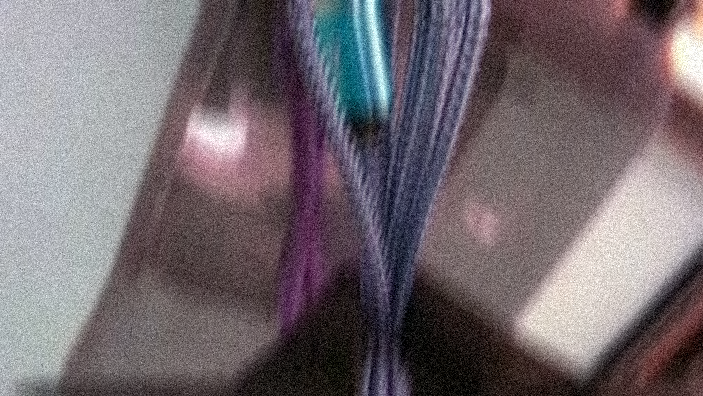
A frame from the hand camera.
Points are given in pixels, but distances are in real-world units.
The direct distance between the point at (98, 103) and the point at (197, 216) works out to 6.2 cm.
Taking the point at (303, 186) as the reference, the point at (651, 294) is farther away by 6.4 cm.
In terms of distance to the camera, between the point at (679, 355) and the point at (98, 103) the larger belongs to the point at (679, 355).
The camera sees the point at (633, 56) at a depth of 18.6 cm.
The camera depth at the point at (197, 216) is 21.0 cm.
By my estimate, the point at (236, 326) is 23.6 cm from the camera.
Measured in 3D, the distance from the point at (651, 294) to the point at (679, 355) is 5.2 cm.
